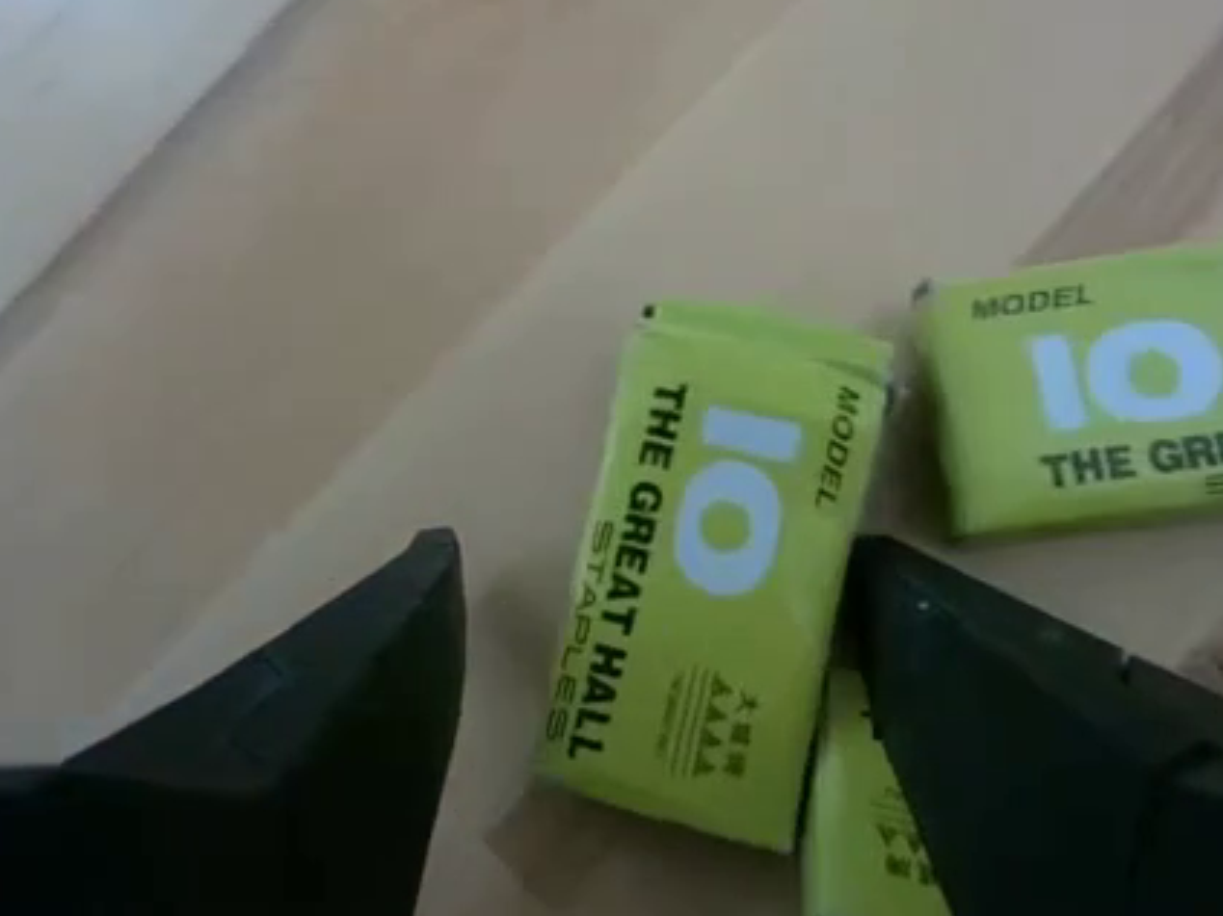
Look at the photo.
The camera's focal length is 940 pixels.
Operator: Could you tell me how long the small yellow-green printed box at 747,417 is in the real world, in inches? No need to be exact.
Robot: 2 inches
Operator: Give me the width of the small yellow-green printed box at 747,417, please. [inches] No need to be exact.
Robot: 1 inch
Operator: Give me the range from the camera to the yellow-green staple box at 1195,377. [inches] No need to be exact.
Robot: 4 inches
